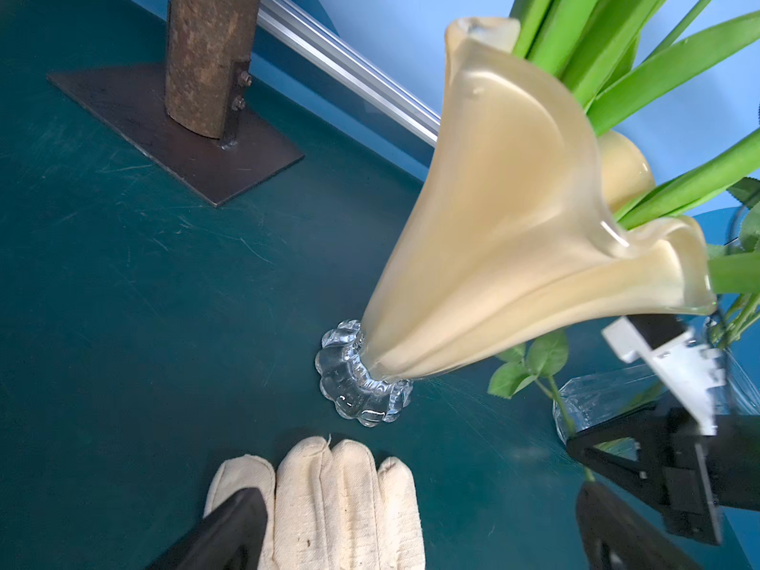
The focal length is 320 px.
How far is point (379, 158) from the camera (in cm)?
44.9
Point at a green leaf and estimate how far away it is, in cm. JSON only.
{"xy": [704, 49], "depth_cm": 14.4}
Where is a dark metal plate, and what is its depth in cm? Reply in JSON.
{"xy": [120, 94], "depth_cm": 26.3}
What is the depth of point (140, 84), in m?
0.280
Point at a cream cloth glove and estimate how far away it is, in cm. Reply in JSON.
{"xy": [344, 513], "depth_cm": 20.5}
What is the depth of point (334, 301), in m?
0.288
